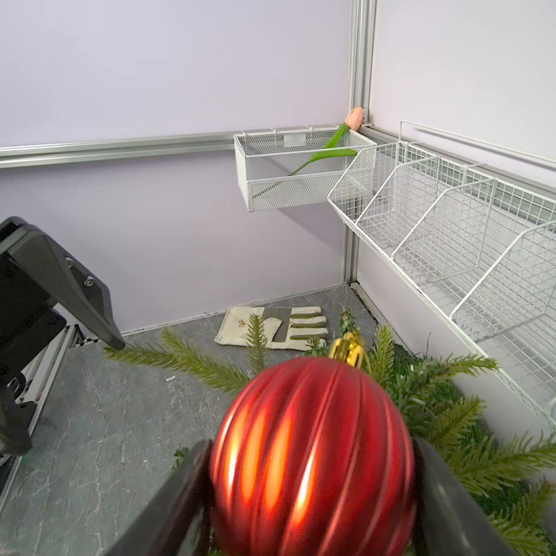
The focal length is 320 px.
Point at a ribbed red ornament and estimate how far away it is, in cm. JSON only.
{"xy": [311, 453], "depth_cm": 6.9}
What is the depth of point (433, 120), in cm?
53.0
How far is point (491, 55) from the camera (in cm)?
41.3
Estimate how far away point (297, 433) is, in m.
0.071
